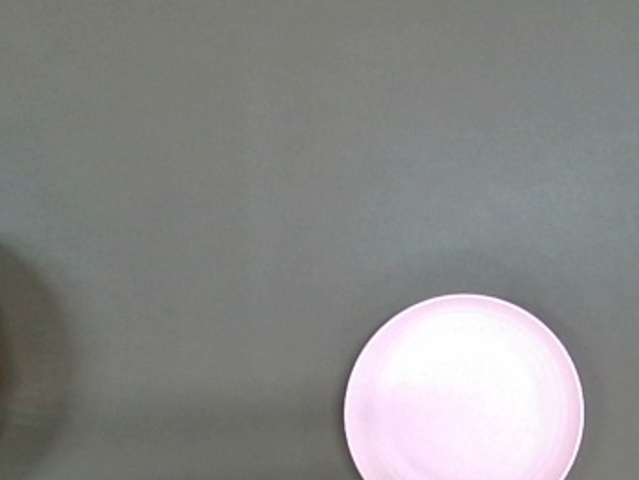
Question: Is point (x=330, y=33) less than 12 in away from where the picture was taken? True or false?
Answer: False

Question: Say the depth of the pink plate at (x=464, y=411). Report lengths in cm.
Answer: That's 57.4 cm.

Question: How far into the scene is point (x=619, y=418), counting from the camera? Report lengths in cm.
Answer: Roughly 56.3 cm.

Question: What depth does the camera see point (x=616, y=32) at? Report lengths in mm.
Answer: Roughly 585 mm from the viewpoint.

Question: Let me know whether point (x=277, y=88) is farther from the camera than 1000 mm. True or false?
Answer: False

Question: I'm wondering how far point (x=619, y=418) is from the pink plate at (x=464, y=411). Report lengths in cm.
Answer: Straight line: 13.3 cm.

